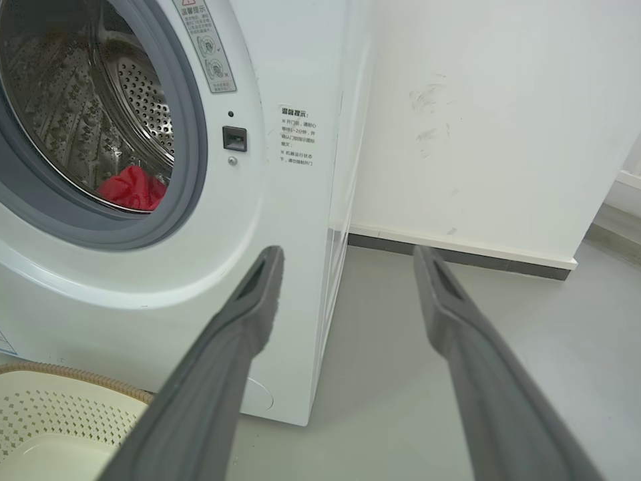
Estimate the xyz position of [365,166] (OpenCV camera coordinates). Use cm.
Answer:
(12.5, -20.6, 91.0)

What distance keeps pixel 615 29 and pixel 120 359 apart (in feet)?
3.779

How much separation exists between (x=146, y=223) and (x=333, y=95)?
10.60 inches

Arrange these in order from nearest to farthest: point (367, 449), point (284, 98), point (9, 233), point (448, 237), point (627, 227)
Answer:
point (284, 98), point (9, 233), point (367, 449), point (448, 237), point (627, 227)

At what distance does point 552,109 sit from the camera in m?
0.747

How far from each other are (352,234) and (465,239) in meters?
0.341

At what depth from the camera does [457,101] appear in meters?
0.788

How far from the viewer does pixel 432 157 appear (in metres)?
0.870

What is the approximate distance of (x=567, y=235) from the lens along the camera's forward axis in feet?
2.929

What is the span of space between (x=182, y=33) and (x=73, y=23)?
0.490 m

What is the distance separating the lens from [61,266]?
1.549ft

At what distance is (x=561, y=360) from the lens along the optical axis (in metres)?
0.709

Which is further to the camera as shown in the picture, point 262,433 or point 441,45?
point 441,45

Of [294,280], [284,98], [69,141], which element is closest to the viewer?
[284,98]

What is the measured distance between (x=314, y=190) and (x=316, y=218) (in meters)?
0.030

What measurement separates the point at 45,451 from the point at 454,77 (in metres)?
1.055

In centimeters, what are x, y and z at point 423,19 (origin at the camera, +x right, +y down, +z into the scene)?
(23.1, -49.8, 71.7)

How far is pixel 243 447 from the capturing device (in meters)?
0.529

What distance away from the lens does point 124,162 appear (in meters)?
0.719

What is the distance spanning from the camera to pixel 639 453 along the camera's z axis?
531mm

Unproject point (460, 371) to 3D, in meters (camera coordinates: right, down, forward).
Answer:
(0.032, 0.030, 0.075)

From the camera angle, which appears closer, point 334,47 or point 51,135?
point 334,47

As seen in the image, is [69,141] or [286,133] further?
[69,141]
